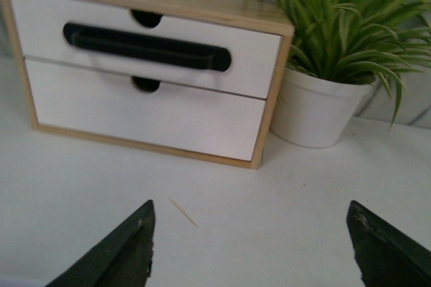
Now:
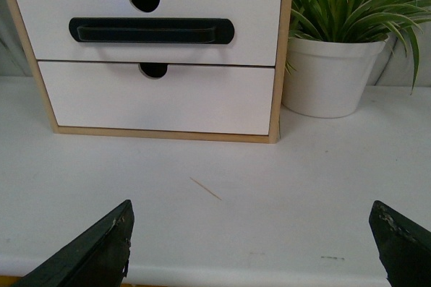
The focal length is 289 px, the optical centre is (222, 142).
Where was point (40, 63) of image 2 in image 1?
[26, 60]
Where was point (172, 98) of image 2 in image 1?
[160, 114]
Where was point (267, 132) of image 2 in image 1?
[250, 158]
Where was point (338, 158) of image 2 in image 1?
[314, 193]
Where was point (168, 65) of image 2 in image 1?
[160, 82]
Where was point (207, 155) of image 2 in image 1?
[188, 175]
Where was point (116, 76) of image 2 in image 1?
[106, 85]
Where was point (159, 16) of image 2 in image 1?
[158, 35]
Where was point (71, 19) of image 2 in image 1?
[67, 24]
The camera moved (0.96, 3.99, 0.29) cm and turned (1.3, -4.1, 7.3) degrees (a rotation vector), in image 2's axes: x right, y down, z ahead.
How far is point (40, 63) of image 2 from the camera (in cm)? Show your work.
Same point in image 1: (26, 60)
Lens distortion: small
With the camera's turn undone = (26, 60) rotated by (-1.3, 4.1, -7.3) degrees = (48, 93)
Shift in y = 93 - 63 = 30 px
Pixels from centre = 93 - 142 = -49 px
Depth = (focal length · move down - pixels from centre · move ahead) / shift = (289 · 3.99 - (-49) · 0.29) / 30 = (1153.11 - (-14.21)) / 30 = 1167.32 / 30 = 38.9 cm
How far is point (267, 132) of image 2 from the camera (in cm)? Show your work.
Same point in image 1: (250, 158)
Lens distortion: small
With the camera's turn undone = (250, 158) rotated by (-1.3, 4.1, -7.3) degrees = (273, 160)
Shift in y = 160 - 132 = 28 px
Pixels from centre = 160 - 142 = 18 px
Depth = (focal length · move down - pixels from centre · move ahead) / shift = (289 · 3.99 - 18 · 0.29) / 28 = (1153.11 - 5.22) / 28 = 1147.89 / 28 = 41.0 cm
